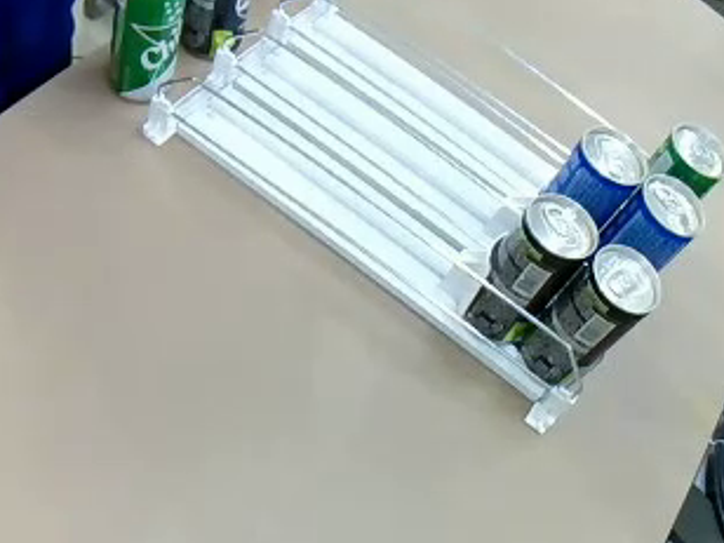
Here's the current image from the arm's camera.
**What's the minimum gripper opening that fits around the blue can at x=602, y=170? Tell me briefly.**
I'd estimate 48 mm.

**Report the point-to-point distance between the blue can at x=602, y=170 and the green can at x=692, y=153. Tell me briefly.**
Around 95 mm, point to point.

